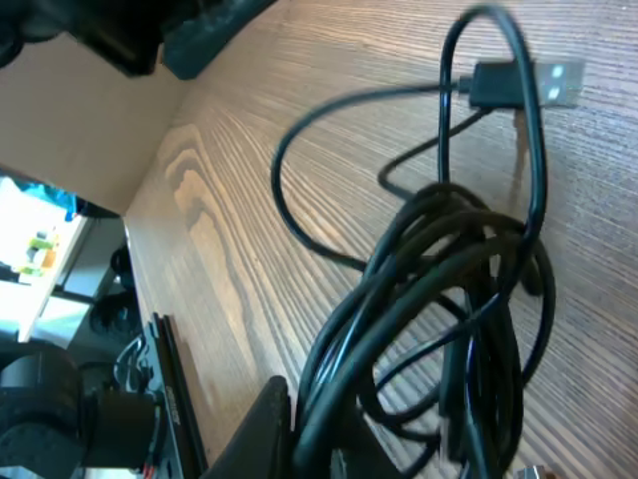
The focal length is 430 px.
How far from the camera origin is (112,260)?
7.159 ft

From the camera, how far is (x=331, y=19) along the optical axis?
0.439m

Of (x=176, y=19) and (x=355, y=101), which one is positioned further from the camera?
(x=355, y=101)

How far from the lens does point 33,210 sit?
208.2 centimetres

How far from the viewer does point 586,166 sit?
20.1 cm

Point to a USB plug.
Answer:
(499, 85)

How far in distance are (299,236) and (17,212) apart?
2251 mm

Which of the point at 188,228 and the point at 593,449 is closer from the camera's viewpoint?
the point at 593,449

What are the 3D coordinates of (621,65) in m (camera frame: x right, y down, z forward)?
(0.142, -0.081, 0.204)

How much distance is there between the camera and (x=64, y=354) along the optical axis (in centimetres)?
34.7

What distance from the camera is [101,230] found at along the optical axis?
85.94 inches

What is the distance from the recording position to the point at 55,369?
323 mm

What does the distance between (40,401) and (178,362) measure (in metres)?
0.158

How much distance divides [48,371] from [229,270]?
0.175 m

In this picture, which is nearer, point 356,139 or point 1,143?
point 356,139

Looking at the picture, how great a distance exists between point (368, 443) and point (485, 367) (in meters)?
0.072

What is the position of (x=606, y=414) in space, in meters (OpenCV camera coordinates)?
(0.110, 0.067, 0.166)

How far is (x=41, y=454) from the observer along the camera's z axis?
0.290 m
